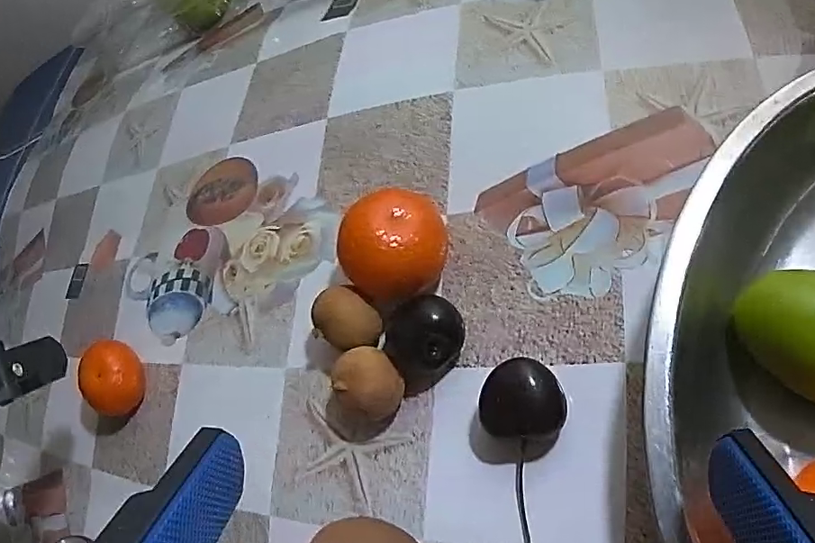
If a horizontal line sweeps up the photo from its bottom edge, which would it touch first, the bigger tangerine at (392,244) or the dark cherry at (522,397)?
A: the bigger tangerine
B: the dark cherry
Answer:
B
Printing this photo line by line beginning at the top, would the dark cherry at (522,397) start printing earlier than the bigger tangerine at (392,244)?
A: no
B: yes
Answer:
A
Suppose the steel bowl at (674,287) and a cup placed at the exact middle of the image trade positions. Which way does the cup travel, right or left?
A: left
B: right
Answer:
B
